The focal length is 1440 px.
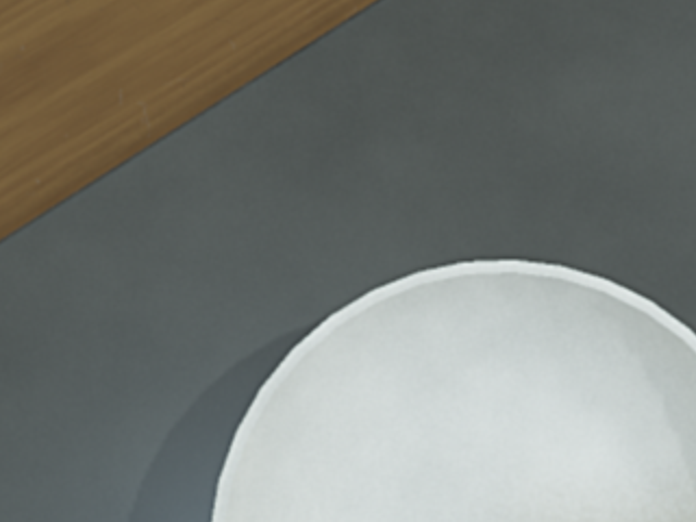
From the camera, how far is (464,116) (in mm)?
426

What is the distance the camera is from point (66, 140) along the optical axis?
1328 mm

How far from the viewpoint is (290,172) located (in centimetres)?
42.5

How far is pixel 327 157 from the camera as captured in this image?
1.395 feet

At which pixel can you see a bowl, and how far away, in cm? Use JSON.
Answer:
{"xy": [475, 505], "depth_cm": 39.1}
